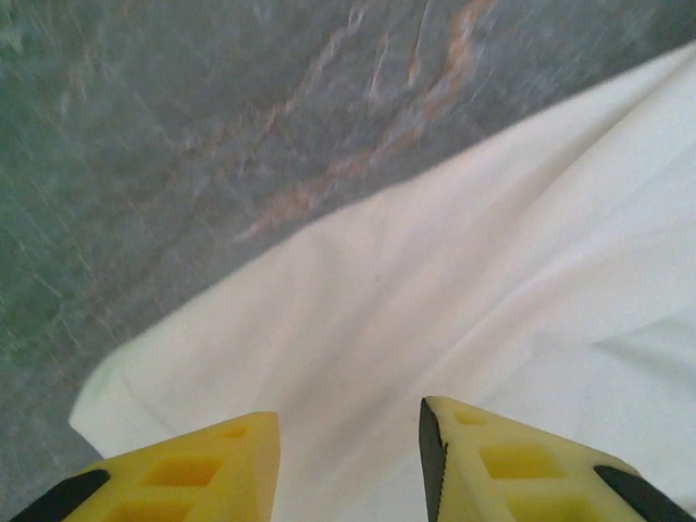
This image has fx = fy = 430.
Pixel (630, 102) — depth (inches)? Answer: 5.2 in
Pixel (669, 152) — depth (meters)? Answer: 0.131 m
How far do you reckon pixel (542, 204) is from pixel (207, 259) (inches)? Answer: 4.4 in
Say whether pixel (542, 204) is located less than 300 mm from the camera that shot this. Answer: yes
